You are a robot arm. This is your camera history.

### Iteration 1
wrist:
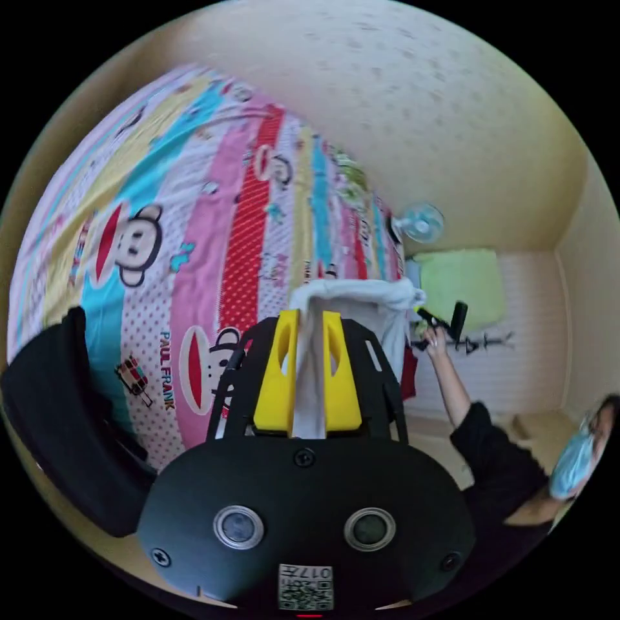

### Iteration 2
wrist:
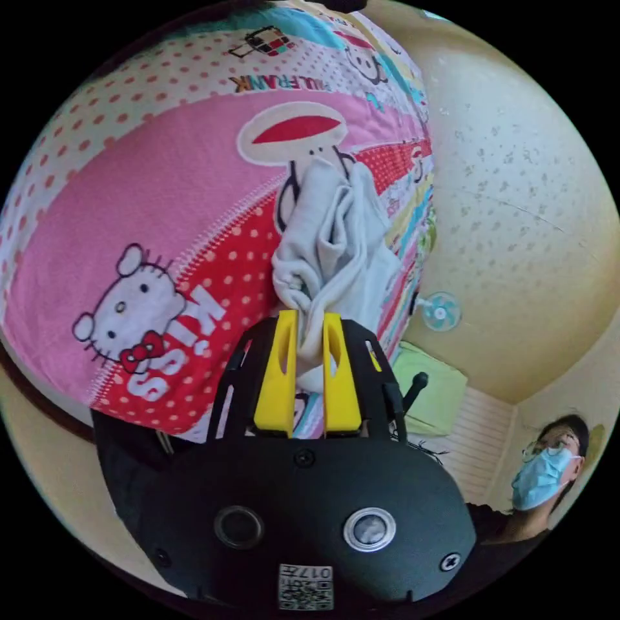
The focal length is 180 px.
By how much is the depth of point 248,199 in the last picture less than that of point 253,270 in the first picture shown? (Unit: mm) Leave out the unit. 369
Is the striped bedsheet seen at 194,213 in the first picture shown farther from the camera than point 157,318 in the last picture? Yes.
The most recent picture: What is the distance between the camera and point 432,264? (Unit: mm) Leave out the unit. 1459
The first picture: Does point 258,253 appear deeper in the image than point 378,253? No.
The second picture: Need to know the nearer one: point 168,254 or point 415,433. point 168,254
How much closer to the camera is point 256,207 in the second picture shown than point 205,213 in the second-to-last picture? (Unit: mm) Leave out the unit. 252
